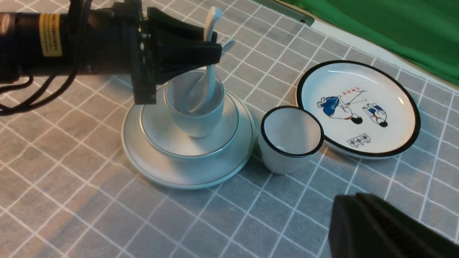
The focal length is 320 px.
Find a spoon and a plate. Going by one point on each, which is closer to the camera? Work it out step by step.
Spoon: at (203, 90), depth ≈ 39.5 cm
Plate: at (360, 104), depth ≈ 52.4 cm
Comparison: 39.5 < 52.4
Closer to the camera: spoon
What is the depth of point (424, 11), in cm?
54.7
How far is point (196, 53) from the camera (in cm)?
32.7
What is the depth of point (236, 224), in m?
0.401
